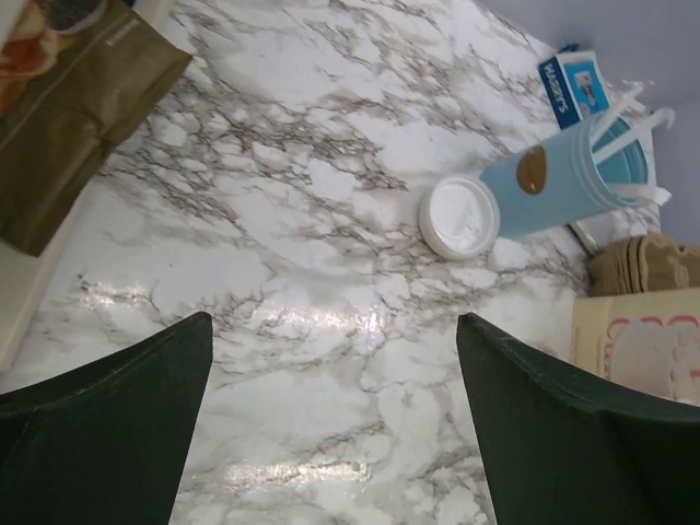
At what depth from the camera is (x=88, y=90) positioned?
0.301 meters

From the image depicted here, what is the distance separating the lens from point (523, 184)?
491 millimetres

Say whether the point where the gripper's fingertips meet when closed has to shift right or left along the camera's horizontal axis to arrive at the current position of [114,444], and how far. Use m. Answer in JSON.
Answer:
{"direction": "left", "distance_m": 0.043}

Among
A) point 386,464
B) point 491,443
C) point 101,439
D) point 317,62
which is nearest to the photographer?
point 101,439

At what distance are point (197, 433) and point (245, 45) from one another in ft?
1.227

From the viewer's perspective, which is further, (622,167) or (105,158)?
(622,167)

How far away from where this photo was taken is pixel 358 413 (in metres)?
0.425

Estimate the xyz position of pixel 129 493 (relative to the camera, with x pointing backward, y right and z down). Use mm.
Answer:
(-94, -49, 50)

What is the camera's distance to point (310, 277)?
1.394ft

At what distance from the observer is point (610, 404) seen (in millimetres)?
69

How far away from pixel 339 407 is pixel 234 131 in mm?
286

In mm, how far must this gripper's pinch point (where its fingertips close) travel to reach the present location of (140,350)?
64

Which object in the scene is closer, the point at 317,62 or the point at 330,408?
the point at 330,408

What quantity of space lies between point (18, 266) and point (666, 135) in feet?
3.381

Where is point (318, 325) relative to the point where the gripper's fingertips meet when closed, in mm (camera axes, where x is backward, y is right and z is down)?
(-272, -27, 38)

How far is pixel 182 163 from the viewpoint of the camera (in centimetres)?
38.4

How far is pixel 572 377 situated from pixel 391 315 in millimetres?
377

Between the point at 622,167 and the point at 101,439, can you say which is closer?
the point at 101,439

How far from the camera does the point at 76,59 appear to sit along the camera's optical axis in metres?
0.298

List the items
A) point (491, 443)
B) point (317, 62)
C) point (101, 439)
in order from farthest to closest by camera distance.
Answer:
point (317, 62), point (491, 443), point (101, 439)

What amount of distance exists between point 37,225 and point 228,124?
0.619ft

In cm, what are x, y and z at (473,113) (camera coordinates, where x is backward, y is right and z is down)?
(-57.9, 16.3, -21.0)

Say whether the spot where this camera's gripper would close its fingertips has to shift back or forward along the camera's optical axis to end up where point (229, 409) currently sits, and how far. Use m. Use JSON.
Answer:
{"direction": "forward", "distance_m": 0.219}

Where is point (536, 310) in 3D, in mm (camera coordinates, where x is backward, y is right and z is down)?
(-573, 246, 57)

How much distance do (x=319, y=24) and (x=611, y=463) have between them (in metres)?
0.525

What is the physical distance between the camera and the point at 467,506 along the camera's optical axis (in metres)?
0.468

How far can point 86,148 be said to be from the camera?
0.302 metres
